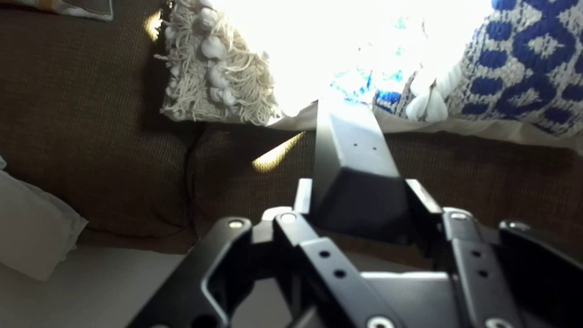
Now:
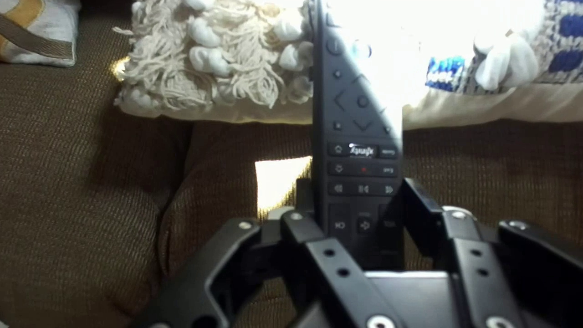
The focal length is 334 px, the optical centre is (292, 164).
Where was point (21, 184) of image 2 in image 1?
[86, 127]
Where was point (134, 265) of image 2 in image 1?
[169, 191]
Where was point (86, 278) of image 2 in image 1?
[137, 198]
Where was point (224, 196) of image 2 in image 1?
[234, 151]
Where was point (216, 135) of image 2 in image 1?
hidden
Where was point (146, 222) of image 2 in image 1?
[177, 161]
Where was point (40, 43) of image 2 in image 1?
[84, 0]
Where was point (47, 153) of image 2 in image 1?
[101, 103]
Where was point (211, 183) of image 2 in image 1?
[224, 140]
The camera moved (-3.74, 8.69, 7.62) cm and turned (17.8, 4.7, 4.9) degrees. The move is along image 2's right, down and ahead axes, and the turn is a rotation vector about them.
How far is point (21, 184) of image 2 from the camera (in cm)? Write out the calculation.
Match in image 1: (86, 127)
Lens distortion: small
Corrected for the turn = (86, 127) rotated by (-17.8, -4.7, -4.9) degrees = (43, 253)
Shift in y = 253 - 184 = 69 px
Pixels from centre = 253 - 164 = 89 px
Depth = (focal length · move down - pixels from centre · move ahead) / shift = (334 · 8.69 - 89 · 7.62) / 69 = (2902.46 - 678.18) / 69 = 2224.28 / 69 = 32.2 cm
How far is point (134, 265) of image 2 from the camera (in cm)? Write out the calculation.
Match in image 1: (169, 191)
Lens distortion: small
Corrected for the turn = (169, 191) rotated by (-17.8, -4.7, -4.9) degrees = (132, 318)
Shift in y = 318 - 265 = 53 px
Pixels from centre = 318 - 164 = 154 px
Depth = (focal length · move down - pixels from centre · move ahead) / shift = (334 · 8.69 - 154 · 7.62) / 53 = (2902.46 - 1173.48) / 53 = 1728.98 / 53 = 32.6 cm
